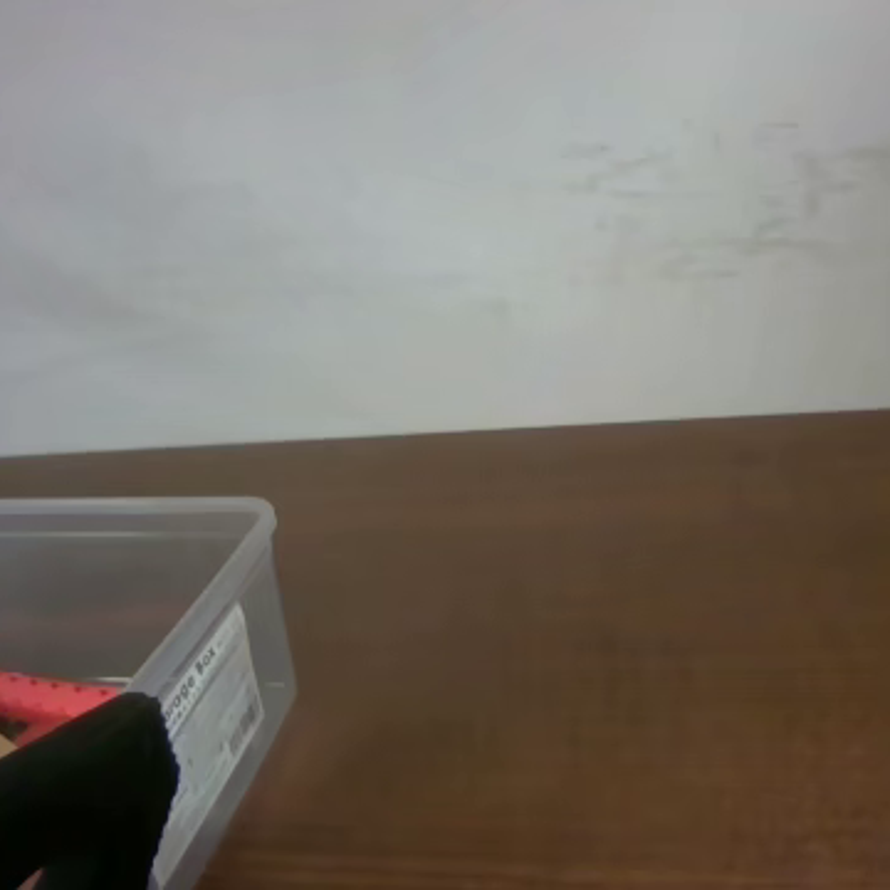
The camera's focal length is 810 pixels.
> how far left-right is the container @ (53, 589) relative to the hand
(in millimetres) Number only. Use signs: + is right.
-238
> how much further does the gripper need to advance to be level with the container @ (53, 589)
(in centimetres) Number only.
23.9
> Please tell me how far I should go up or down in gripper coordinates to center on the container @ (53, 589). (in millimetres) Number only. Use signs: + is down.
148
